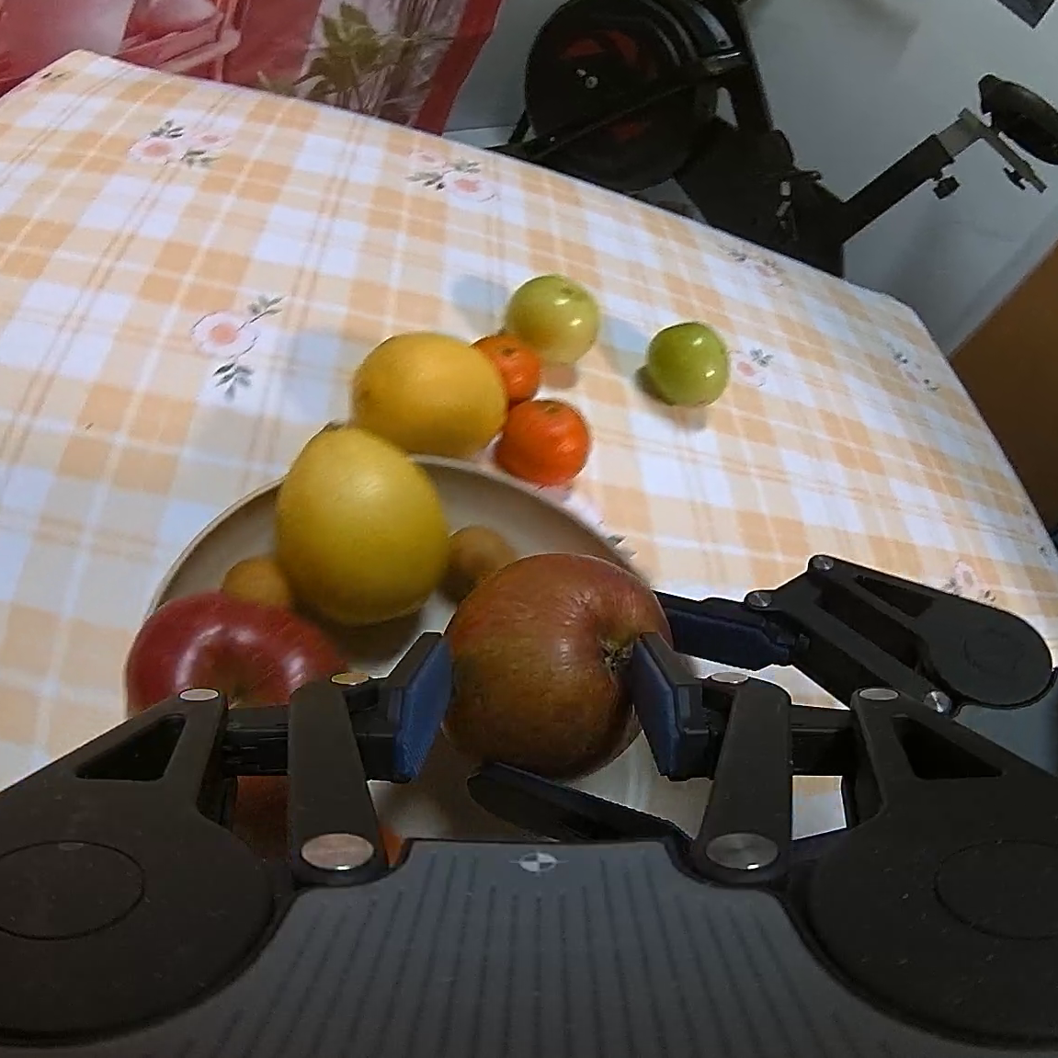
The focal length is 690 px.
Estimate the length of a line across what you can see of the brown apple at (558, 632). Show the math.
Actual span: about 5.5 cm
Opposite edges: (526, 769), (577, 555)
Span in the image = sqrt((577 - 526)^2 + (769 - 555)^2) = 220 px
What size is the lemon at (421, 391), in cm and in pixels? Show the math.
Actual span: about 6.2 cm
Opposite edges: (352, 384), (505, 401)
Span in the image = sqrt((505 - 352)^2 + (401 - 384)^2) = 154 px
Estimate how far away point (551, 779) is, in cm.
15.6
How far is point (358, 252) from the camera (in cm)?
35.5
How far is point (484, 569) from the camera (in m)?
0.238
